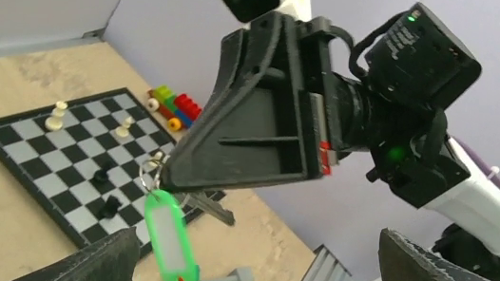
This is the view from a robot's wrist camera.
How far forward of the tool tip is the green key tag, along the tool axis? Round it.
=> 1 inch
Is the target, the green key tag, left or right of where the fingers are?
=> left
